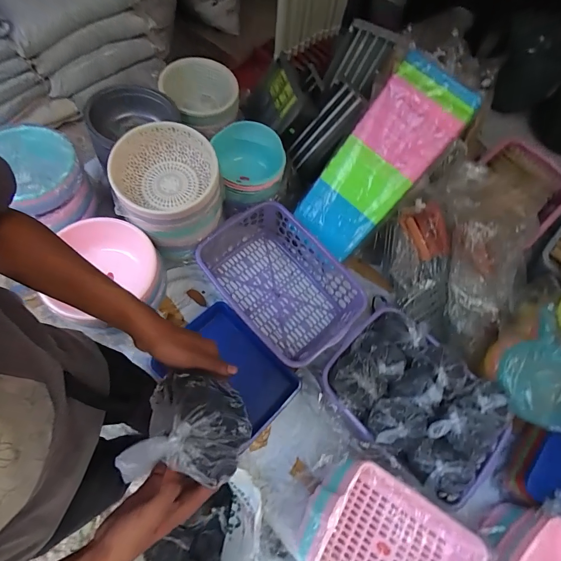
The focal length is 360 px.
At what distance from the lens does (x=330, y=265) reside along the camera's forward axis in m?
1.07

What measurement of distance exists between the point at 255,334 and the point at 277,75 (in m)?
0.81

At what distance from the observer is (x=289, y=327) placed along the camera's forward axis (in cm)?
107.4

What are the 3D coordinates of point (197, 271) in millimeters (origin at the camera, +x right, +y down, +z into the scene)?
(-252, -28, 1076)

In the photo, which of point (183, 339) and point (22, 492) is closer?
point (22, 492)

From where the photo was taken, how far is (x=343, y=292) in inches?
42.23

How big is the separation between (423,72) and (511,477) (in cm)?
104.4

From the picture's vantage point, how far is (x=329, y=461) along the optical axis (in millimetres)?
835

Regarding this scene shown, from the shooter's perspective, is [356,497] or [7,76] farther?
[7,76]

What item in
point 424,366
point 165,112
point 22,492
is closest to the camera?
point 22,492

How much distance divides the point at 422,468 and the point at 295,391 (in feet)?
1.14

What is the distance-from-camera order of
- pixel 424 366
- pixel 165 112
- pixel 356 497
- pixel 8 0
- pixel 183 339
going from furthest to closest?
pixel 8 0
pixel 165 112
pixel 424 366
pixel 356 497
pixel 183 339

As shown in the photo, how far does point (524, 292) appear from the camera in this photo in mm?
1019

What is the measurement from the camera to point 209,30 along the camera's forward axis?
186.5 centimetres

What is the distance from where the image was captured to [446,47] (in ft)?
3.59

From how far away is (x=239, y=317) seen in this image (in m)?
1.02

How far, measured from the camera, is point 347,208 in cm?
101.0

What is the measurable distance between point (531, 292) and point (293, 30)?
44.71 inches

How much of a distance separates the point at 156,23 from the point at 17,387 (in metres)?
1.78

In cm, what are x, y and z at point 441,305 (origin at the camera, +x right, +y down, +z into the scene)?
(46.1, 7.1, 102.0)

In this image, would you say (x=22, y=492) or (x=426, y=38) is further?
(x=426, y=38)

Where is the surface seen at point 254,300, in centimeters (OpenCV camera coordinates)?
(-8.0, 6.0, 108.7)

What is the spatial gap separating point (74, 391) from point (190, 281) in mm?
567
